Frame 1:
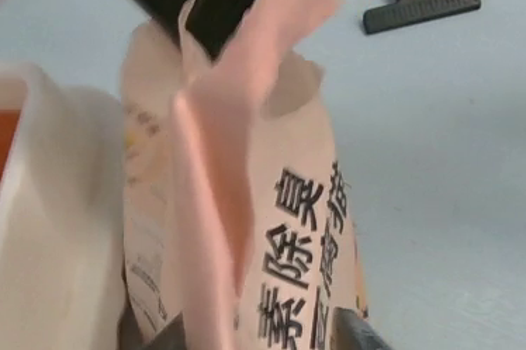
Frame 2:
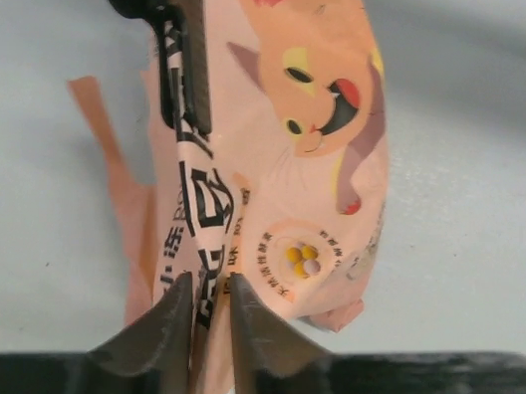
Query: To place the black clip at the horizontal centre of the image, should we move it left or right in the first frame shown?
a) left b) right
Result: a
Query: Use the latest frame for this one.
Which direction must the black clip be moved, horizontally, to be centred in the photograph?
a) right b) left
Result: a
